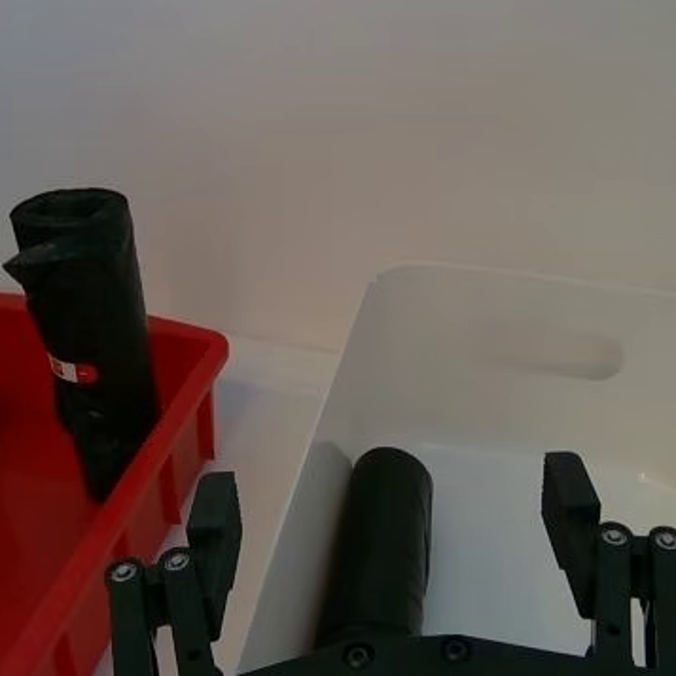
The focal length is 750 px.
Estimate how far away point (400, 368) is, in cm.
39.8
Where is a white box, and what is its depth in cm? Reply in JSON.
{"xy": [476, 370], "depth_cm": 40.1}
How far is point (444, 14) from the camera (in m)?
0.387
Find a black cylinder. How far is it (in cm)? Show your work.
Pixel: (383, 536)
Edges: (335, 544), (428, 560)
Span in pixels = √((428 - 335)² + (560 - 544)²) = 94 px
True span ≈ 4.1 cm
Depth = focal length · true span / span in pixels = 750 · 4.1 / 94 = 32.7 cm
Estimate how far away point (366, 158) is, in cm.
43.5
